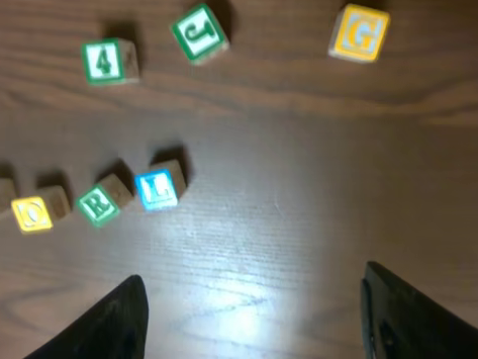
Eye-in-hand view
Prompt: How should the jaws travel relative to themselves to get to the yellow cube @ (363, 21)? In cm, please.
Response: 7.9 cm to the right, 7.4 cm up, 17.2 cm forward

